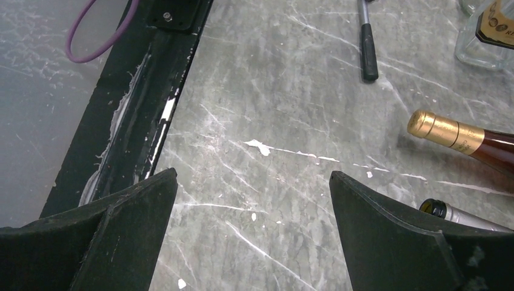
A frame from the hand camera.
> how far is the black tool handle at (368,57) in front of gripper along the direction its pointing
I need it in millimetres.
221 mm
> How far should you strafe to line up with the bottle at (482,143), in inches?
8.8 in right
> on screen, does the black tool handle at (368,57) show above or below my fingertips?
above
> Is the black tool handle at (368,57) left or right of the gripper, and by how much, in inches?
5.6 in right
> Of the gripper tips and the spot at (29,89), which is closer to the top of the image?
the spot at (29,89)
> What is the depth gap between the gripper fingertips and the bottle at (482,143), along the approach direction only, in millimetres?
84 mm
